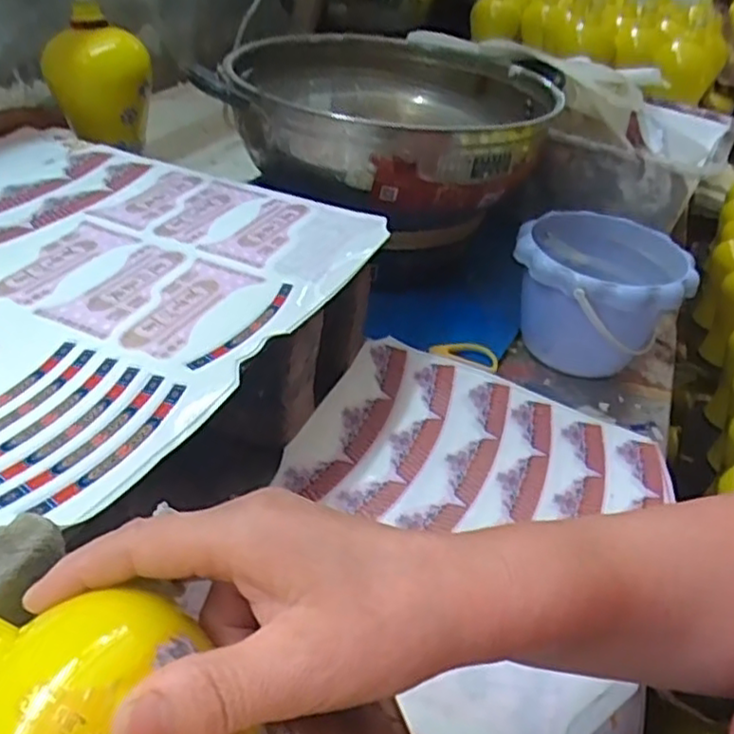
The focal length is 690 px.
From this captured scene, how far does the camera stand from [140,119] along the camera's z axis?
0.700m

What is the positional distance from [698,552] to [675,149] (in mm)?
745

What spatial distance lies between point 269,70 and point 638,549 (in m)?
0.719

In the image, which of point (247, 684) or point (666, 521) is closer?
point (247, 684)

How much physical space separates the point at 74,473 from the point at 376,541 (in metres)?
0.164

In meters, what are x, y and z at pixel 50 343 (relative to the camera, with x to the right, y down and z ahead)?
(-0.184, -0.014, 0.399)

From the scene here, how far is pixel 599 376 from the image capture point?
2.146ft

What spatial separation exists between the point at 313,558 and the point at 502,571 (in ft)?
0.221

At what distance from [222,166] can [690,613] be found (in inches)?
29.74

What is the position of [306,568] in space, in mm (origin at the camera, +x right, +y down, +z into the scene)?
(-19, 63, 215)

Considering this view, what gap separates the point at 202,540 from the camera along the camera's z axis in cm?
22.1

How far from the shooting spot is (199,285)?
0.454m

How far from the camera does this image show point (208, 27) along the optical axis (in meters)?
1.213

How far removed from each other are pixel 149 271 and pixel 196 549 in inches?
11.40

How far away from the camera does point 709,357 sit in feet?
4.383

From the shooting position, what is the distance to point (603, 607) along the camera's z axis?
0.258 meters

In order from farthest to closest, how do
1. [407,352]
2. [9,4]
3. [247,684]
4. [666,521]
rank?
1. [9,4]
2. [407,352]
3. [666,521]
4. [247,684]

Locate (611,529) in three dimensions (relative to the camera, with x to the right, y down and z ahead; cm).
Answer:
(10.6, 7.1, 29.8)

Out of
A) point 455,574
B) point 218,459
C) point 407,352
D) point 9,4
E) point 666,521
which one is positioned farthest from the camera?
point 9,4

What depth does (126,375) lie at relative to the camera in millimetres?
378

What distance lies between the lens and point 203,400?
0.368 meters

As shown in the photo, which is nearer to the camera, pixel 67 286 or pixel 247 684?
pixel 247 684

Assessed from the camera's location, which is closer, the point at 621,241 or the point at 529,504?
the point at 529,504
